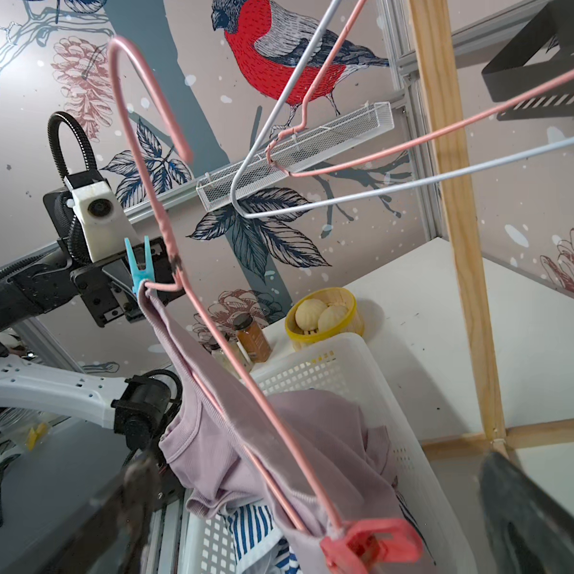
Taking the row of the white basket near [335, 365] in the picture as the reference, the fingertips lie below it.
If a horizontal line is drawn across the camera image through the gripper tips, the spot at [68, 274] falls above it.
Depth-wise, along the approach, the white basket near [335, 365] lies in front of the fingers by 35.5 cm.
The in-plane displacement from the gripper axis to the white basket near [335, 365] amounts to 2.9 cm right and 26.0 cm down.
